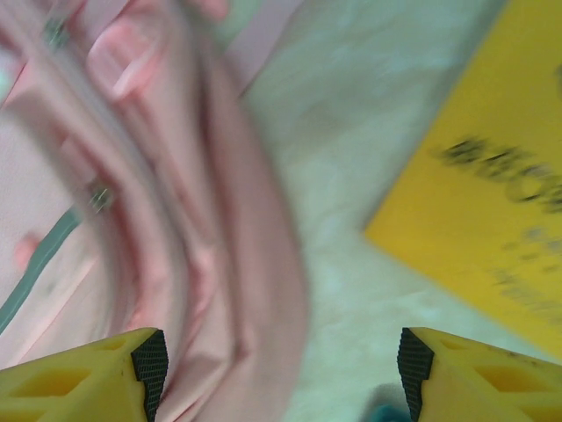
Is the yellow book seen at 492,192 in the direction the gripper goes when it moves left in the camera image?
A) yes B) no
-> B
Which side of the image centre has room free of the yellow book seen at 492,192, left or right?
A) right B) left
-> B
If this photo were rotated a quarter turn clockwise, which part would the backpack seen at 175,220 end up in, top or bottom?
A) bottom B) top
-> B
If the robot was trying to centre the backpack seen at 175,220, did its aim overshoot to the right?
A) no B) yes
-> B
